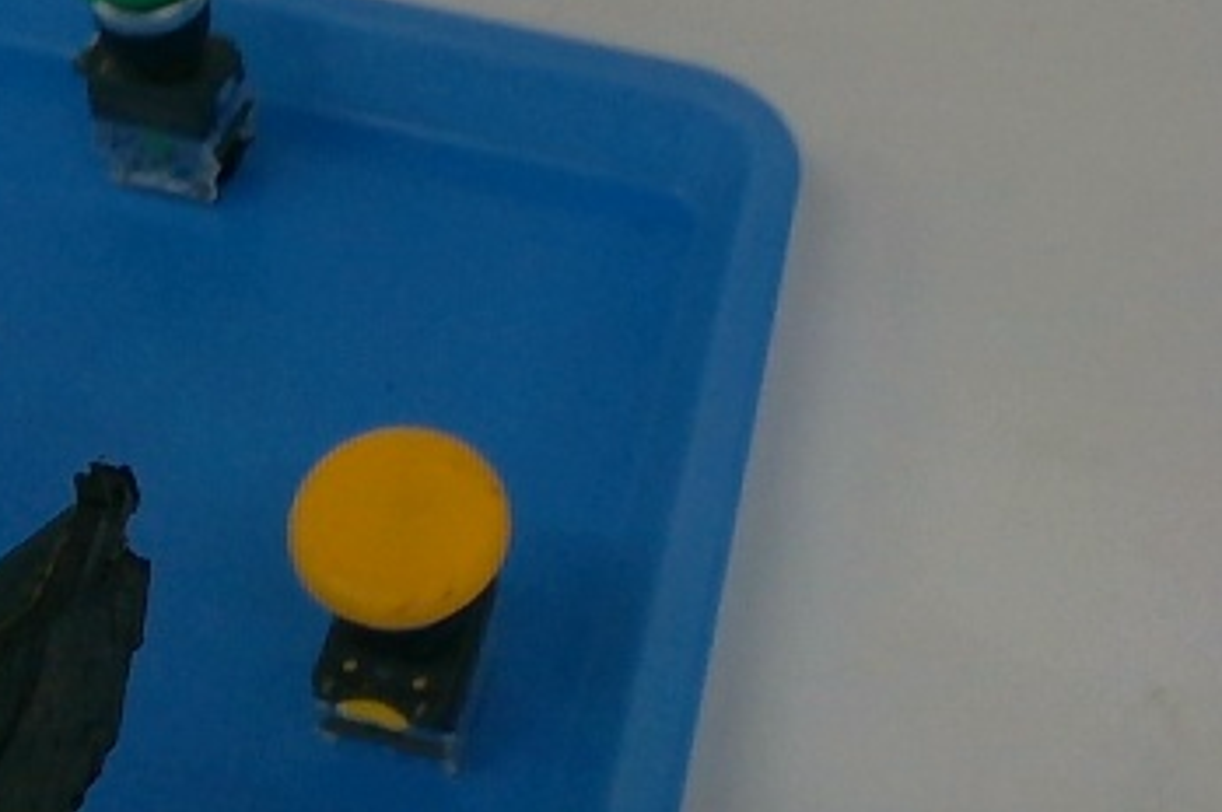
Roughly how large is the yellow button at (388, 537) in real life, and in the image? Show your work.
Real span ≈ 3.7 cm
Edge pixels: (323, 603), (474, 452)
Span in the image = √((474 - 323)² + (603 - 452)²) = 214 px
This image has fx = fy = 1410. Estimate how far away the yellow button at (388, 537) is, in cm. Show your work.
Distance = focal length · real span / span in the image = 1410 · 3.7 / 214 = 24.4 cm
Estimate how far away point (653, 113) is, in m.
0.391
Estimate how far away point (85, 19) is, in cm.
41.3
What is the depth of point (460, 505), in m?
0.246
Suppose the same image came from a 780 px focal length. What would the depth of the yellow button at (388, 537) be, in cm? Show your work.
Distance = focal length · real span / span in the image = 780 · 3.7 / 214 = 13.5 cm
